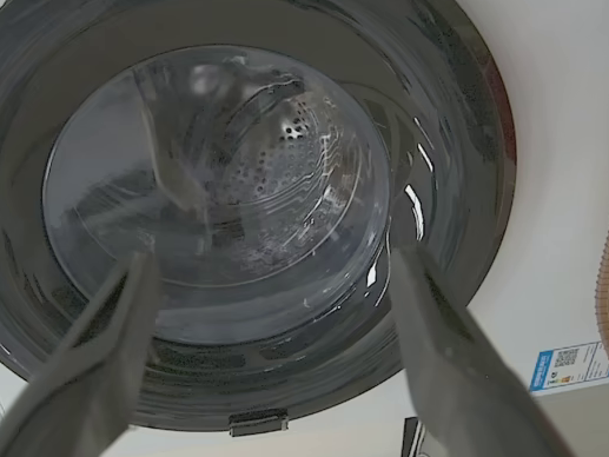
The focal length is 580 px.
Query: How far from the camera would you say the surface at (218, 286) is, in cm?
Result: 60.7 cm
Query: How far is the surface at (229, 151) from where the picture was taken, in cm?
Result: 53.8 cm
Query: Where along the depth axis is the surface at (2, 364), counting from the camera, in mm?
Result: 532 mm
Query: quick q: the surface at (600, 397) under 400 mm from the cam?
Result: Nope
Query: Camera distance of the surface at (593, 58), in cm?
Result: 50.3 cm
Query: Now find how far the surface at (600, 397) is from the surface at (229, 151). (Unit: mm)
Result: 649 mm
